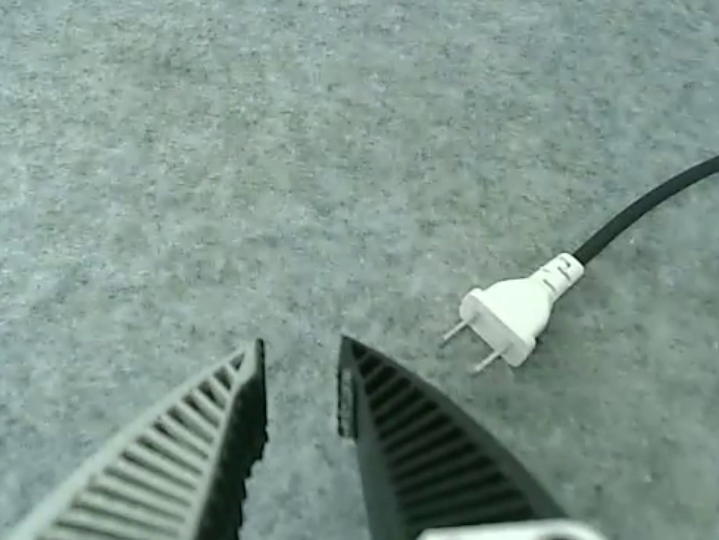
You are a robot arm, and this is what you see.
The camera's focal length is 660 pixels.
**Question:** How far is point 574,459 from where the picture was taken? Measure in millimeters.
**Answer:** Maybe 188 millimeters.

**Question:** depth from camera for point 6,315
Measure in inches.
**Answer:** Approximately 7.7 inches.

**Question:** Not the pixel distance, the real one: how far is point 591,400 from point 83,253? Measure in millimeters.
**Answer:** My estimate is 161 millimeters.

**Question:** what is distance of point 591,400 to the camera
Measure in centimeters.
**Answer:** Roughly 19.7 centimeters from the viewpoint.

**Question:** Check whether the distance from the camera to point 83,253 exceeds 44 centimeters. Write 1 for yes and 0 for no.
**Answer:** 0

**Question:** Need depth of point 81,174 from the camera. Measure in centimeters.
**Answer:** 22.4 centimeters, roughly.

